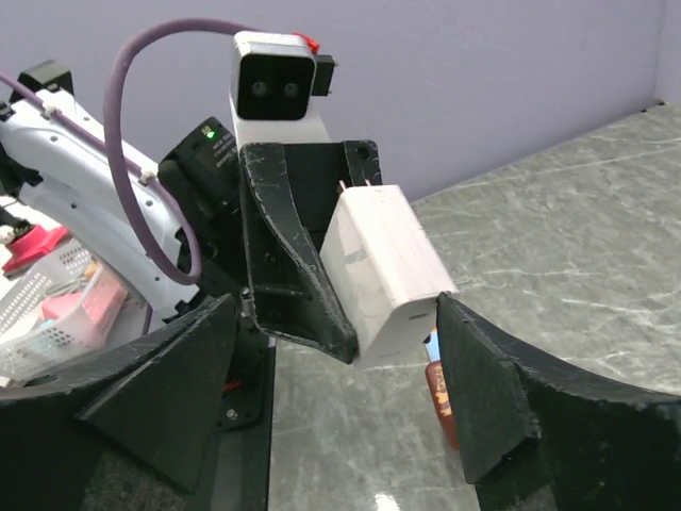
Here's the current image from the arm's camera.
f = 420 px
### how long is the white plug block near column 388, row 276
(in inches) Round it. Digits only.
3

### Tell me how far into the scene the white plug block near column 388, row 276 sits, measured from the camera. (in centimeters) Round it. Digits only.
15

